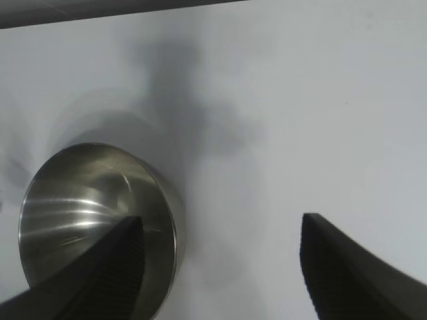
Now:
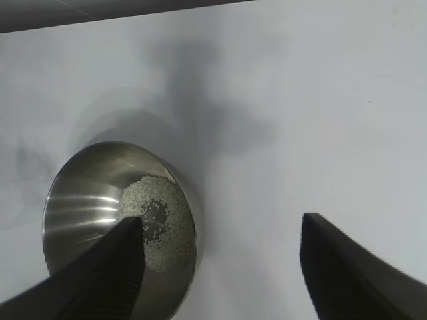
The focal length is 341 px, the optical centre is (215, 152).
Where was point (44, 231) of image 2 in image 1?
[20, 235]
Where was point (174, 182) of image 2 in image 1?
[154, 183]
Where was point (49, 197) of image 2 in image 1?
[25, 201]
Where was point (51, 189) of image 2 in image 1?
[27, 192]
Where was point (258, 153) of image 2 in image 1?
[238, 154]
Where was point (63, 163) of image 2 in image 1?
[40, 164]
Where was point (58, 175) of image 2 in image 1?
[35, 178]
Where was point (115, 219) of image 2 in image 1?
[95, 222]
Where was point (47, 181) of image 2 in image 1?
[24, 183]
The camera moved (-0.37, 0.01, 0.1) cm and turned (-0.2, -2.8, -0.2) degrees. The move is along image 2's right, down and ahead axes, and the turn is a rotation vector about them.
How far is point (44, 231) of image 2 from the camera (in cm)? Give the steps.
Match in image 1: (20, 235)
Lens distortion: small
With the camera's turn undone = (20, 235) rotated by (0.2, 2.8, 0.2) degrees = (41, 231)
Parallax in x = 41 − 44 = -3 px, too small to triangulate
Depth ≈ 41.5 cm
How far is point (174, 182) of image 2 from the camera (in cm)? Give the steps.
Match in image 1: (154, 183)
Lens distortion: small
With the camera's turn undone = (154, 183) rotated by (0.2, 2.8, 0.2) degrees = (171, 181)
Parallax in x = 171 − 174 = -3 px, too small to triangulate
Depth ≈ 45.0 cm
